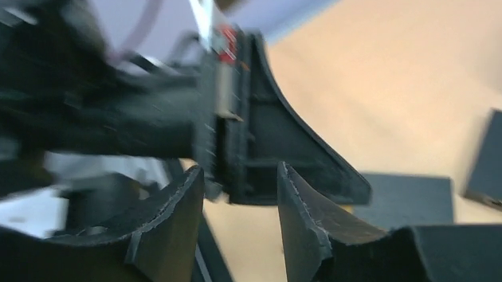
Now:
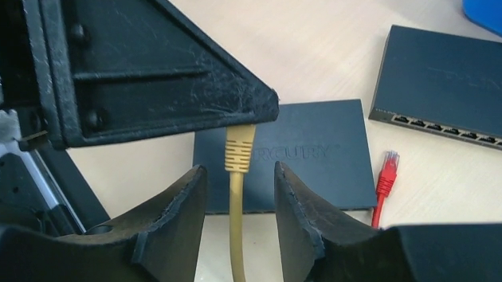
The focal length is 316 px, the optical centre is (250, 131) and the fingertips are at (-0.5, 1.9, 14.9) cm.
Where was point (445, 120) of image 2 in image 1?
out of view
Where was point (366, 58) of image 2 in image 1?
[465, 138]
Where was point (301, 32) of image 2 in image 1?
[401, 109]
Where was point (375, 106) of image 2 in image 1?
[467, 186]
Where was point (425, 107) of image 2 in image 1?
out of view
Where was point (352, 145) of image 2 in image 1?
[438, 220]
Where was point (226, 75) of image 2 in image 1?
[335, 169]
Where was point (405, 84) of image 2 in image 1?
out of view
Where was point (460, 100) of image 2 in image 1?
out of view
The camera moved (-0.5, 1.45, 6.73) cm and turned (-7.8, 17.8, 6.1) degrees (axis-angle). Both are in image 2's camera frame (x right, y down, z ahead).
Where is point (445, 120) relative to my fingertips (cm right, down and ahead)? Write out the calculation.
In image 1: out of view, so can't triangulate
Estimated depth ~ 27.2 cm
Right of the camera = (x - centre x) * depth / focal length = (445 - 250) * 27.2 / 316 = 16.8 cm
Down from the camera = (y - centre y) * depth / focal length = (120 - 131) * 27.2 / 316 = -0.9 cm
From the fingertips = (right, down, depth) - fingertips = (16.8, -0.9, 27.2) - (-0.5, 1.9, 14.9) = (17.3, -2.8, 12.3) cm
Between the fingers? no
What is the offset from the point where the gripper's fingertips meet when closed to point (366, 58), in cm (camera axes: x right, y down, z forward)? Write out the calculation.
In image 1: (465, 138)
Lens distortion: small, but the parallax is too slight for a reliable depth
Estimated depth ~ 33.6 cm
Right of the camera = (x - centre x) * depth / focal length = (366 - 250) * 33.6 / 316 = 12.3 cm
Down from the camera = (y - centre y) * depth / focal length = (58 - 131) * 33.6 / 316 = -7.8 cm
From the fingertips = (right, down, depth) - fingertips = (12.3, -7.8, 33.6) - (-0.5, 1.9, 14.9) = (12.8, -9.7, 18.7) cm
Between the fingers? no
